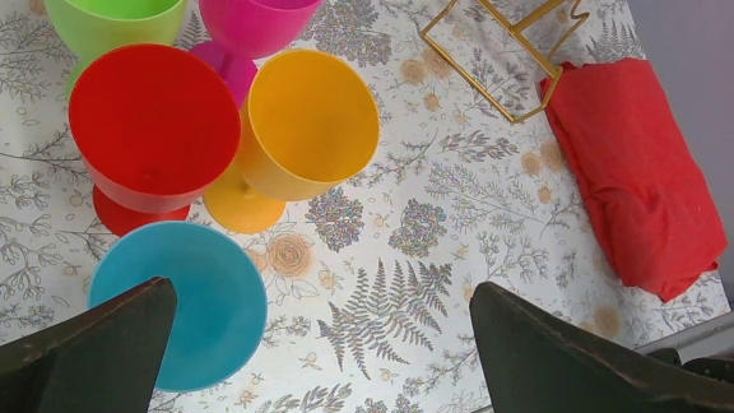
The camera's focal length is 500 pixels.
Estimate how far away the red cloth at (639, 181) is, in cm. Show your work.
True span ≈ 30.4 cm
Opposite edges: (591, 65), (684, 289)
Span in pixels = √((684 − 591)² + (289 − 65)²) = 243 px
Depth = focal length × true span / span in pixels = 500 × 30.4 / 243 = 62.6 cm
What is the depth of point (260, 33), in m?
0.320
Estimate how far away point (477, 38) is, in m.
0.586
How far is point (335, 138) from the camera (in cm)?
33.3
